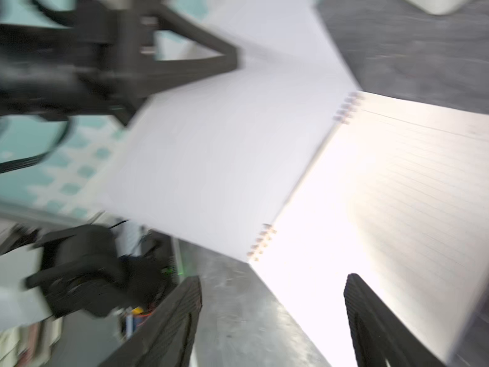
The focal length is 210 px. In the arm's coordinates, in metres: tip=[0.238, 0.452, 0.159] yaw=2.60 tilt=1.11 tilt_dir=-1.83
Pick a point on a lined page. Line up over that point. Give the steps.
Lined page: at (430, 187)
Where the gripper would land: (346, 308)
Error right in the picture ≈ 0.100 m
Error up in the picture ≈ 0.094 m
Picture right, in the arm's axes = (cos(yaw), sin(yaw)) = (cos(2.60), sin(2.60)) = (-0.857, 0.516)
Picture up, in the arm's axes = (-sin(yaw), cos(yaw)) = (-0.516, -0.857)
Move = error right * picture right + error up * picture up = 0.100 * (-0.857, 0.516) + 0.094 * (-0.516, -0.857) = (-0.134, -0.029) m
New position = tip + move = (0.238, 0.452) + (-0.134, -0.029) = (0.104, 0.423) m
Length of the move = sqrt((-0.134)^2 + (-0.029)^2) = 0.137 m
Lined up to begin with (within 0.02 m)? 0.137 >= 0.02, so no
